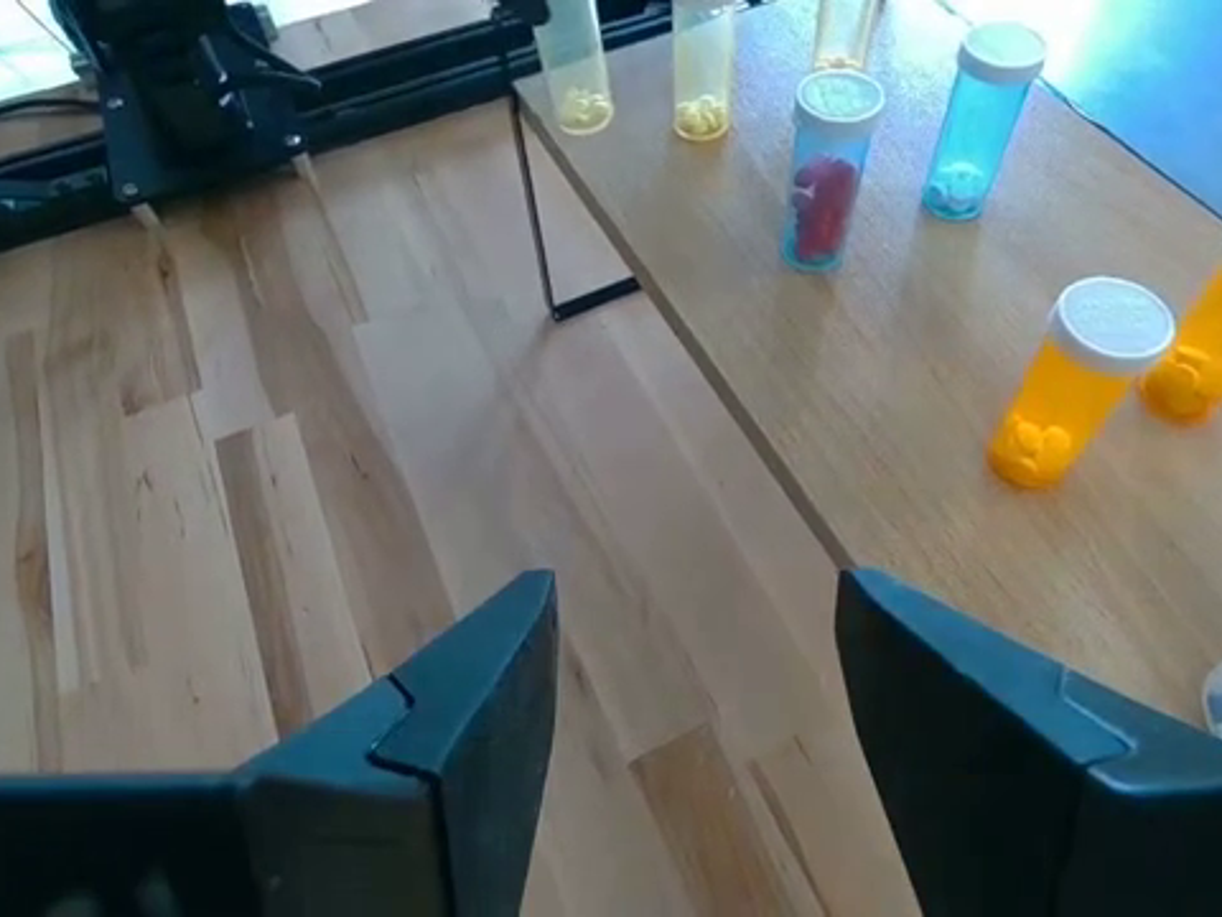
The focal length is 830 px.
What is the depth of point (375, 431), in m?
0.438
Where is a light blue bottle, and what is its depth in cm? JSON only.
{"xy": [1004, 49], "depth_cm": 25.5}
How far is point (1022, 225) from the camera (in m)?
0.295
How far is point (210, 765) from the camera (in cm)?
34.5
